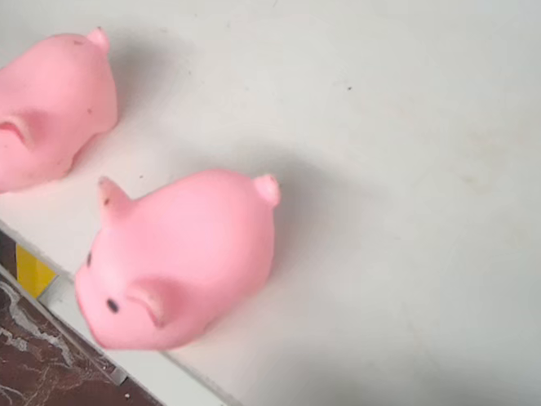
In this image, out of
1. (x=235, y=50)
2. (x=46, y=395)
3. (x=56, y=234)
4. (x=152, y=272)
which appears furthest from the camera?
(x=46, y=395)

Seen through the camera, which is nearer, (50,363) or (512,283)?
(512,283)

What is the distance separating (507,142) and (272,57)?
7.2 centimetres

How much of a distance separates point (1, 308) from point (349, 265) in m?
0.456

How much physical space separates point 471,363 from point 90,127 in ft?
0.355

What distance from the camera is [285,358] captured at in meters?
0.128

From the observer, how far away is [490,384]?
0.124 meters

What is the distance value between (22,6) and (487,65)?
0.528 feet

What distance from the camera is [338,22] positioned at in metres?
0.178

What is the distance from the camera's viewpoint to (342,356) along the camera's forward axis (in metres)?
0.128

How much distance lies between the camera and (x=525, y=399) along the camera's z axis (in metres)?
0.122

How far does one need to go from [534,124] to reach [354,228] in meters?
0.059

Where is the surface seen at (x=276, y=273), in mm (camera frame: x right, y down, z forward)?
(1, 15, 138)

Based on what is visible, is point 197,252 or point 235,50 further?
point 235,50

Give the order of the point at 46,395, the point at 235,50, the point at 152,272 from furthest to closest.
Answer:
the point at 46,395 > the point at 235,50 > the point at 152,272

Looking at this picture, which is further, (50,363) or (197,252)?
(50,363)

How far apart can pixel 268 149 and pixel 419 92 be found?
48 millimetres

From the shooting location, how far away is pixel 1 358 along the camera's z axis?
1.573 feet

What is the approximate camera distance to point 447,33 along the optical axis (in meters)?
0.173

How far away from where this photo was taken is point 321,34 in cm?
17.6

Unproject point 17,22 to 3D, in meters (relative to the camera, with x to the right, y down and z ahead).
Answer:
(-0.092, -0.061, 0.188)

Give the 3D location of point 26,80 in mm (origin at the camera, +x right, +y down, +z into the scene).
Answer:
(-65, -30, 139)

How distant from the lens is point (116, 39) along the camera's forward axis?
0.594 ft
